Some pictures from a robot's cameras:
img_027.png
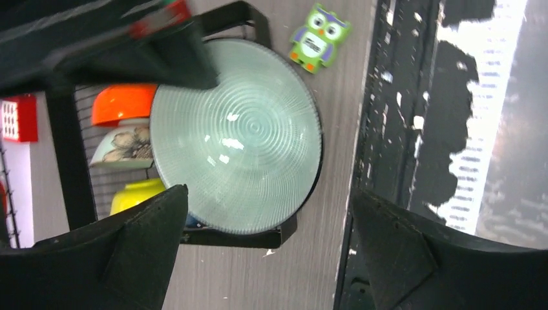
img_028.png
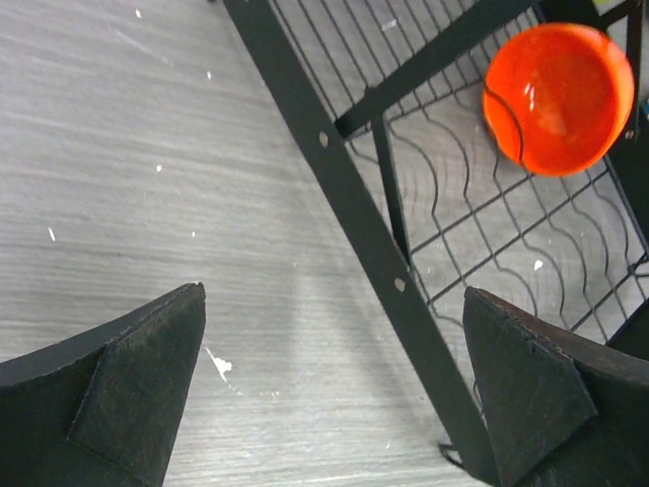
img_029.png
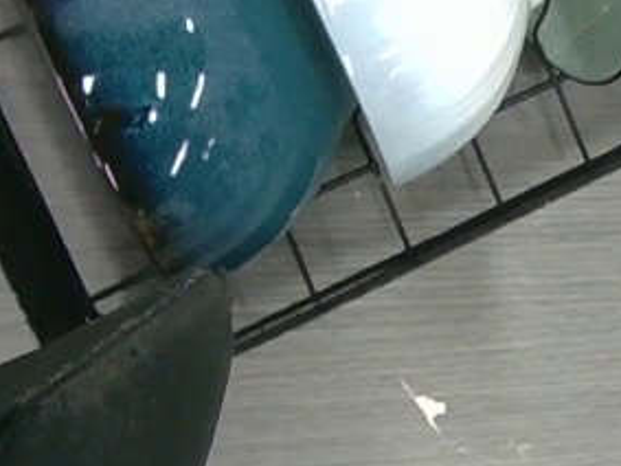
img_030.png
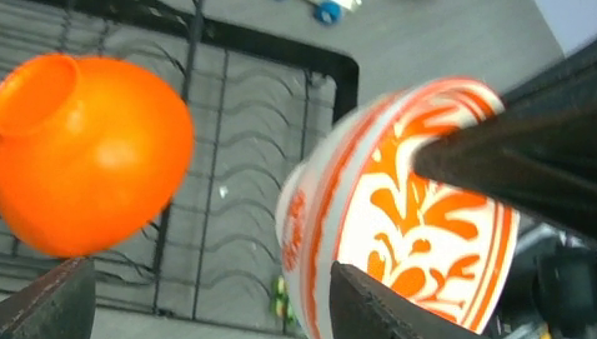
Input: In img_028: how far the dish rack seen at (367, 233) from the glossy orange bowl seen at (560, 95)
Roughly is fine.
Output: 21cm.
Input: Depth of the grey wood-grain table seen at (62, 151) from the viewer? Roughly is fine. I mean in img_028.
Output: 25cm.
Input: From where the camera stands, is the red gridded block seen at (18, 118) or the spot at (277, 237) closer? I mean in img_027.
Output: The spot at (277, 237).
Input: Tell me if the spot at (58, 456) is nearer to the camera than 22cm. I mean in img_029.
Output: Yes.
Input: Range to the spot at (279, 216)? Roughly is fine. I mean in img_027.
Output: 16cm.
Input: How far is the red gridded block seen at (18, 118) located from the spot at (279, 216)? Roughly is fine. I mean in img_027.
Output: 68cm.
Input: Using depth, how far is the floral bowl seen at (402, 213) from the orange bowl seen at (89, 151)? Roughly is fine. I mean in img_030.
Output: 14cm.
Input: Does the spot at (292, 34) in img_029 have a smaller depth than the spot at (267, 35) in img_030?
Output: Yes.
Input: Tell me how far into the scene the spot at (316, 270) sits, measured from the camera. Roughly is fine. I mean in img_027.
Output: 38cm.
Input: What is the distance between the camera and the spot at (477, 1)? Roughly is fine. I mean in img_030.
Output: 75cm.
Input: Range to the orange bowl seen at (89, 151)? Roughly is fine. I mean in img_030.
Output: 23cm.
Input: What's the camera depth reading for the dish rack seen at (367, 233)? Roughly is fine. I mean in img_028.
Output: 27cm.
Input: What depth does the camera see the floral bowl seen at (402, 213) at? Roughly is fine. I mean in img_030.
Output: 24cm.
